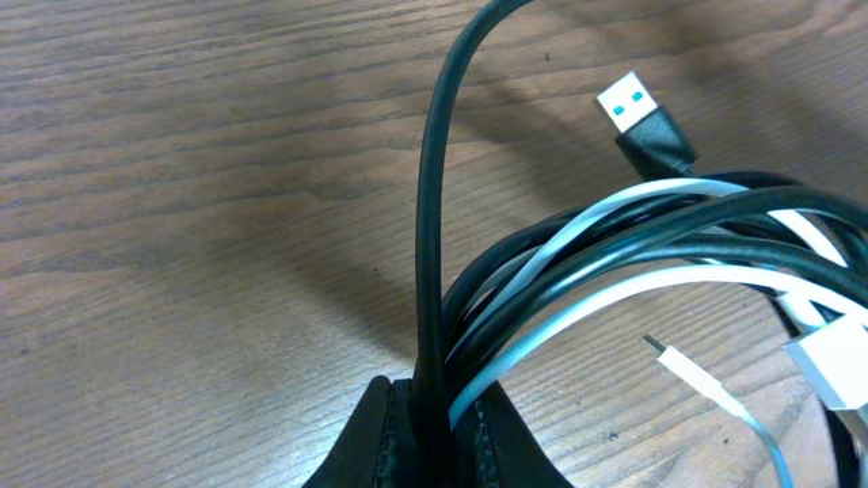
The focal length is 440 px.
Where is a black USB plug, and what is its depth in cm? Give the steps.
Position in the image: (653, 143)
Edge pixels: (621, 148), (670, 116)
Apparent span = √((670 − 621)² + (148 − 116)²) = 59 px
Physical span ≈ 1.5 cm
Depth = focal length × physical span ÷ apparent span = 440 × 1.5 ÷ 59 = 11.2 cm
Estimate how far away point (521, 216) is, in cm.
22.5
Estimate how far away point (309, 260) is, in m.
0.199
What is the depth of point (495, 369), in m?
0.081
